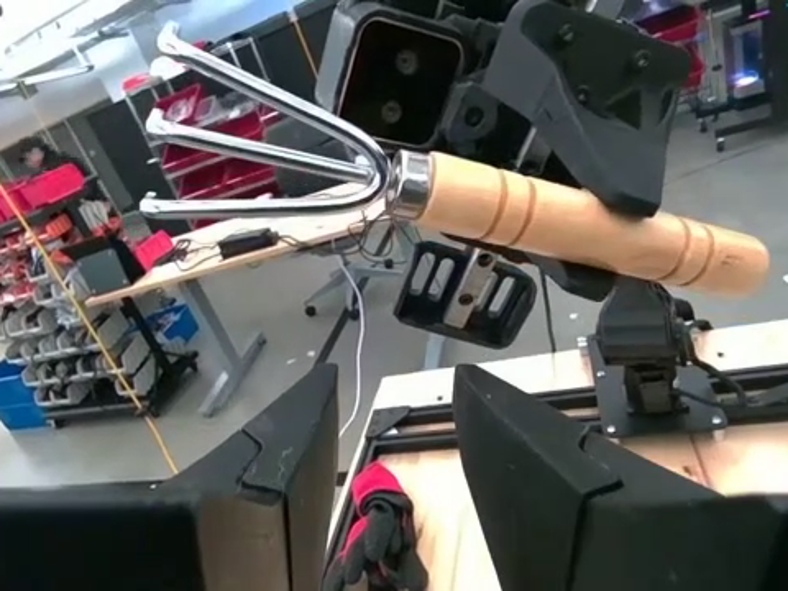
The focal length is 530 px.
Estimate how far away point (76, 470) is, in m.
2.745
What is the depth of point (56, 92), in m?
5.044
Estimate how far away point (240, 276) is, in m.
4.523
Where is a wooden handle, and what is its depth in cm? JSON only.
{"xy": [494, 206], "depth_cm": 11.5}
